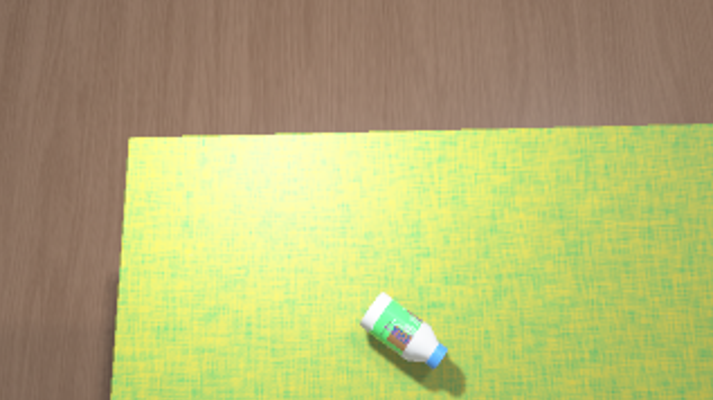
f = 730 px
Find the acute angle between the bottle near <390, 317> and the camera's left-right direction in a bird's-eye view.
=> 36 degrees.
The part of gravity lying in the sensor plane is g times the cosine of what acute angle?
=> 76 degrees.
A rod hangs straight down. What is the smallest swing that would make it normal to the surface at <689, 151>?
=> 0 degrees.
